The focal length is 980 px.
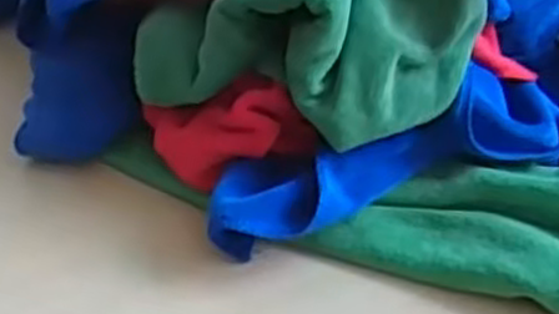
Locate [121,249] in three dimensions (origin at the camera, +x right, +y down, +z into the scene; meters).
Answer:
(-0.093, 0.054, 0.582)

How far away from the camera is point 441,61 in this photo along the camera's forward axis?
0.585m

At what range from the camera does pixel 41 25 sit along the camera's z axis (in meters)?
0.631

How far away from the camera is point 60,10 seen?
61.8 cm

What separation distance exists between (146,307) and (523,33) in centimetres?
35.7

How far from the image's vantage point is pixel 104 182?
63.7 cm

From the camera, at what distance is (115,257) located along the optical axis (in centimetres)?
57.7

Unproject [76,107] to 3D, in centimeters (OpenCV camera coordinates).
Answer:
(-12.9, -3.1, 62.3)

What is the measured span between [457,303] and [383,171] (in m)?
0.089

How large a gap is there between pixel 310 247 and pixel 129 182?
0.137 m

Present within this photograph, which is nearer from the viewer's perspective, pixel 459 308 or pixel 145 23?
pixel 459 308

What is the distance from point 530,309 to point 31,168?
32.6 centimetres

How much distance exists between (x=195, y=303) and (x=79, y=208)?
115 mm

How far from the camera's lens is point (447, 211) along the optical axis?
0.576 meters

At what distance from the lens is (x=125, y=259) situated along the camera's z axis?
57.4 centimetres

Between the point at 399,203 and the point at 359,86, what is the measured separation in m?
0.078

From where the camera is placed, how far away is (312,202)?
0.547 metres

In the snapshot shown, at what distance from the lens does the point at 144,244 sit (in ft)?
1.917

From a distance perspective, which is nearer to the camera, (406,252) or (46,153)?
(406,252)

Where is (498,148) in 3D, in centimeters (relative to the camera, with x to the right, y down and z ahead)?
(13.1, -0.5, 58.4)

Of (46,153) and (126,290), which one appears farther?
(46,153)
